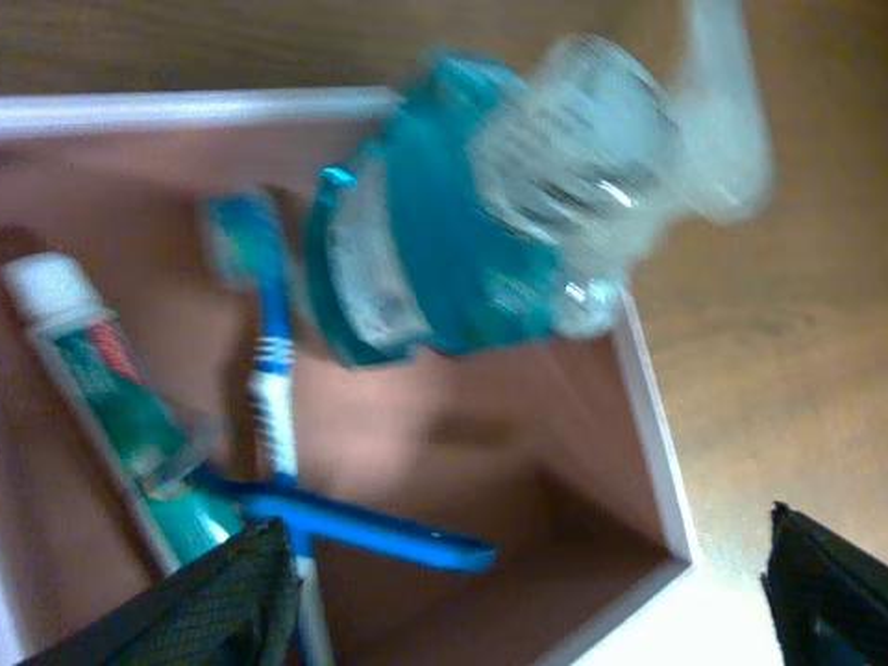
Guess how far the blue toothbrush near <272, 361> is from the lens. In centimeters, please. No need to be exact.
23
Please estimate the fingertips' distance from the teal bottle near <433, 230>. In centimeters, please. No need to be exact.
9
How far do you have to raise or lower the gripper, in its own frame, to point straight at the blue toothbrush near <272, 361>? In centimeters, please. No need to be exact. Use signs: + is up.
-4
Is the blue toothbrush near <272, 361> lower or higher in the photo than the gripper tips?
higher
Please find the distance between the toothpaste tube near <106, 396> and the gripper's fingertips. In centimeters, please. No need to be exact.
16
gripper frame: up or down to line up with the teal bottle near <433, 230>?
up
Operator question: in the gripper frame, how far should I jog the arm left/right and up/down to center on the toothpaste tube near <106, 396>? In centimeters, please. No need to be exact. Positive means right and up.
[-14, -3]
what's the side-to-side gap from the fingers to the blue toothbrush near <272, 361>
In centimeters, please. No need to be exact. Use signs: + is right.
-10
